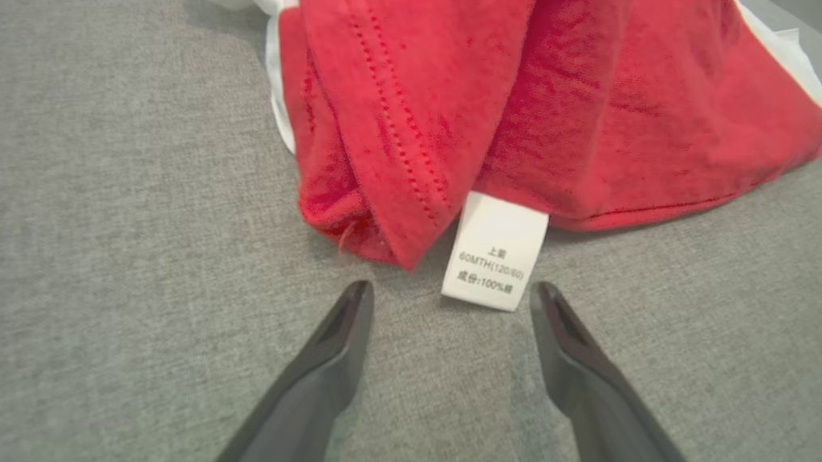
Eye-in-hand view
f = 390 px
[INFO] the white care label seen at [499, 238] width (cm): 2.4
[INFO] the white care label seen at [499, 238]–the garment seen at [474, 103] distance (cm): 3.7
